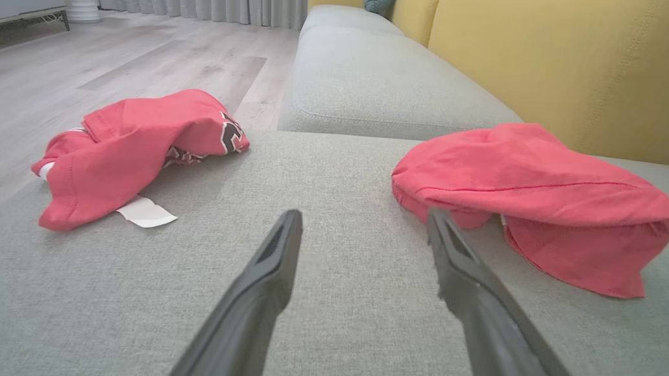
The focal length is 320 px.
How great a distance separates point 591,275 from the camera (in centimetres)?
22.4

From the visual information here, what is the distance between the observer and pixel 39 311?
0.20 m

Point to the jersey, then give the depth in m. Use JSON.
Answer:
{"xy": [136, 145], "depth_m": 0.265}

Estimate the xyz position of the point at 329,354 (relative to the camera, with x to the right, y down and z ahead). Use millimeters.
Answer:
(-3, 99, 187)

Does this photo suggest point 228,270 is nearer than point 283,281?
No

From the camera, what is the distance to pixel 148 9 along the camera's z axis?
11.154 feet

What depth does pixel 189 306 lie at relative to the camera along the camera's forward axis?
0.682 feet

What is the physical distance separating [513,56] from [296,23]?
10.404ft

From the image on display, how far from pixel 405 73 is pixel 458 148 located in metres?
0.61

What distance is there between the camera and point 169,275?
0.23 meters

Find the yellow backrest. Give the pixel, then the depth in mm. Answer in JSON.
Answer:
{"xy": [583, 47], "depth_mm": 598}

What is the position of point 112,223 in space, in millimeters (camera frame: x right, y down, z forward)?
(-179, 29, 268)

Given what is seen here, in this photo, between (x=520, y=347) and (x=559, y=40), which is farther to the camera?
(x=559, y=40)

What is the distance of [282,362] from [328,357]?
0.086ft

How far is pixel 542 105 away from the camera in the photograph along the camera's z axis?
0.70 metres

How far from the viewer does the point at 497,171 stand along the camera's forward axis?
0.23 m

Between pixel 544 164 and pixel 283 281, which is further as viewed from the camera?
pixel 544 164

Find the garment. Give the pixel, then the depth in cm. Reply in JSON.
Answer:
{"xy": [531, 196], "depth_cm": 22.1}

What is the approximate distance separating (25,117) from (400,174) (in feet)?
5.15

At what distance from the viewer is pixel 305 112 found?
0.63 m
